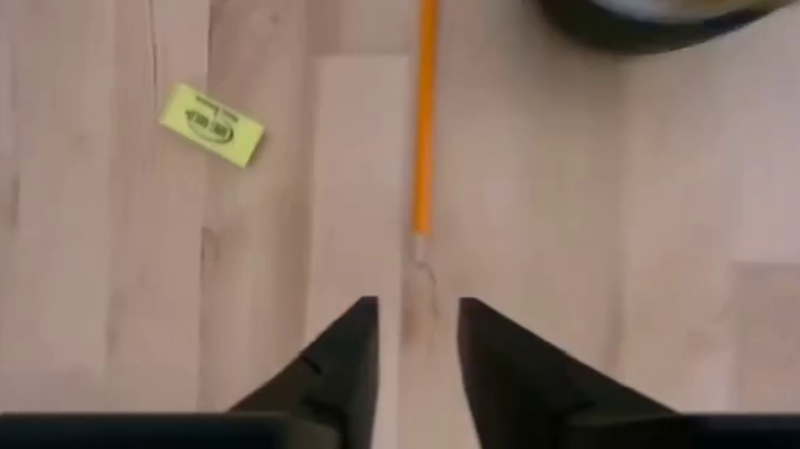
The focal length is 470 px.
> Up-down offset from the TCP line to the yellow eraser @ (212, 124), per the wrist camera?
In the wrist view, the vertical jog that puts the tool tip in line with the yellow eraser @ (212, 124) is 1.2 inches up.
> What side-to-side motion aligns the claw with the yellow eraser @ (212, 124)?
The sideways correction needed to align the end effector with the yellow eraser @ (212, 124) is 3.3 inches left.
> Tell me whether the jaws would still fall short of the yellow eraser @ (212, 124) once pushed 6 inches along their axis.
No.
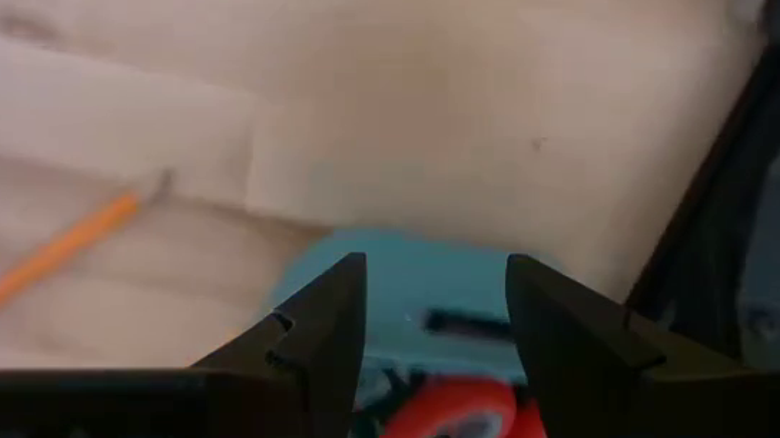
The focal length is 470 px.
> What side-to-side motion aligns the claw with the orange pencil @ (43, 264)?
The sideways correction needed to align the end effector with the orange pencil @ (43, 264) is 6.0 inches left.
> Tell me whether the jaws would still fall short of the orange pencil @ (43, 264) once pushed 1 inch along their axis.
Yes.
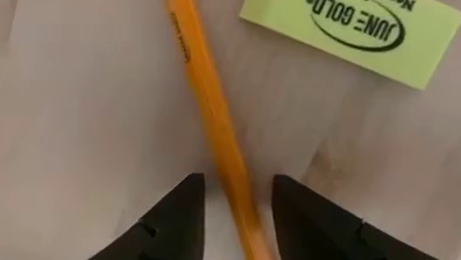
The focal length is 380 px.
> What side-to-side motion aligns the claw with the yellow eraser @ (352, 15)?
The sideways correction needed to align the end effector with the yellow eraser @ (352, 15) is 0.8 inches right.
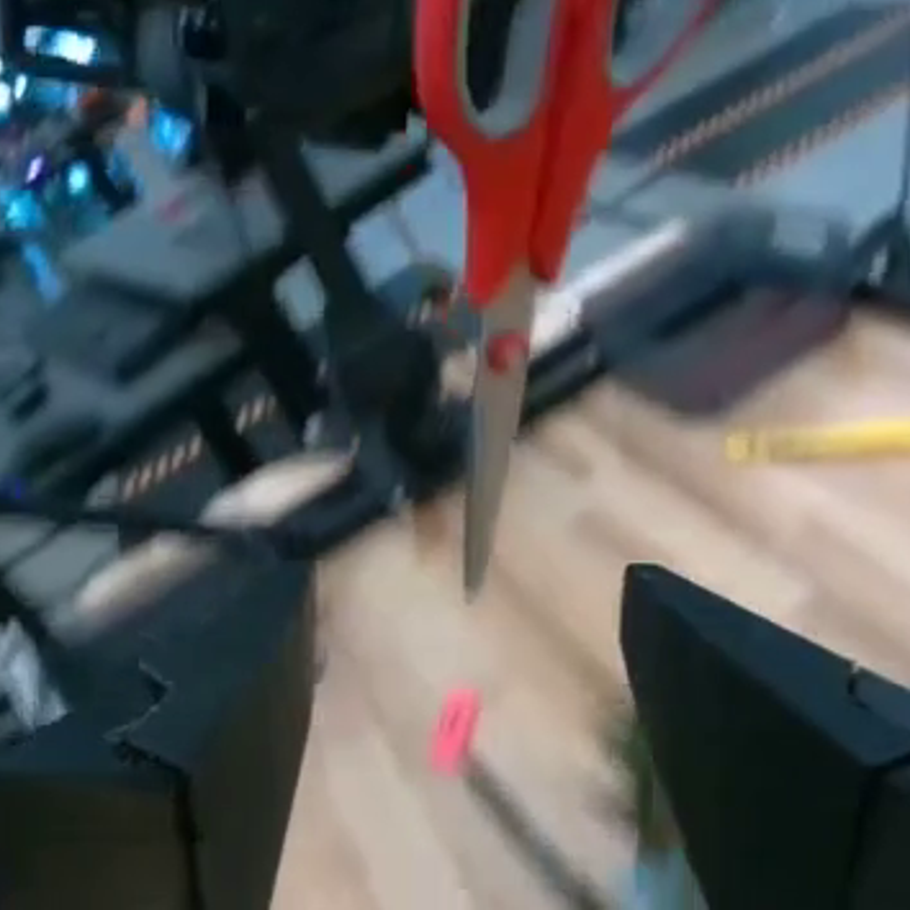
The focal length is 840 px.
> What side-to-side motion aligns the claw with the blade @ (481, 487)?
The sideways correction needed to align the end effector with the blade @ (481, 487) is 0.5 inches right.
